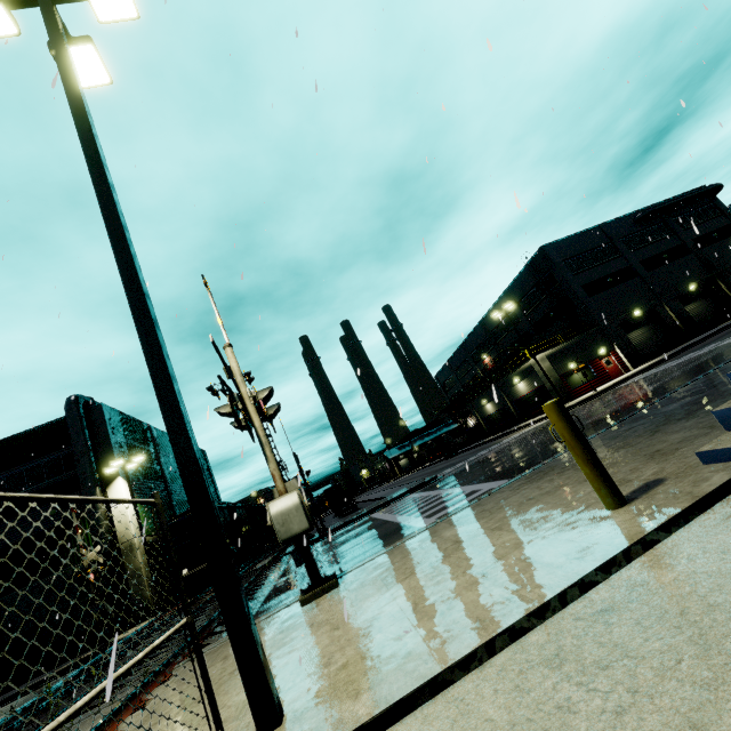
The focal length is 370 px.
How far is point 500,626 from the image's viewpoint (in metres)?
2.60

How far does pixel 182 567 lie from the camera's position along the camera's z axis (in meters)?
23.6

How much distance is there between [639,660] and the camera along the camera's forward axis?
187 cm

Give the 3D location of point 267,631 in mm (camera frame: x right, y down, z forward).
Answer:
(-1519, 4129, 5684)

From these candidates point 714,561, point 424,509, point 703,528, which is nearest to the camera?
point 714,561

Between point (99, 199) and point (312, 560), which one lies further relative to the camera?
point (312, 560)

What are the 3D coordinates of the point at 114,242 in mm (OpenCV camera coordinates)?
(-2795, -1369, 4074)

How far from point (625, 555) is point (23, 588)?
32623 millimetres

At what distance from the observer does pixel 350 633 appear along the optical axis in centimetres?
389

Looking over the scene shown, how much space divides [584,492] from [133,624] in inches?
1126

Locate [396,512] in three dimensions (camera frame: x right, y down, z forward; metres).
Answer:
(1.40, 6.53, 16.25)

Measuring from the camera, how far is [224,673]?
15.3ft

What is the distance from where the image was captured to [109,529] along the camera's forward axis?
23281 millimetres

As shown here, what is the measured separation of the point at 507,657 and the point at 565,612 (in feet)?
1.75

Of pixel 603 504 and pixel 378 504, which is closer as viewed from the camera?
pixel 603 504

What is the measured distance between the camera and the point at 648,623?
209 centimetres

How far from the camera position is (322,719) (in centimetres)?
255

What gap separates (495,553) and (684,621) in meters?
2.28

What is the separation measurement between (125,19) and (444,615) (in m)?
9.69

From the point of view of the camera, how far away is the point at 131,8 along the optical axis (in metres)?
6.03

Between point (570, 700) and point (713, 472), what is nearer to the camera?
point (570, 700)

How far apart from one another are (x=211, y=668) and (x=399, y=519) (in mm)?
9165

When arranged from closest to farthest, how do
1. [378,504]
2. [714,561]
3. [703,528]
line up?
[714,561] → [703,528] → [378,504]
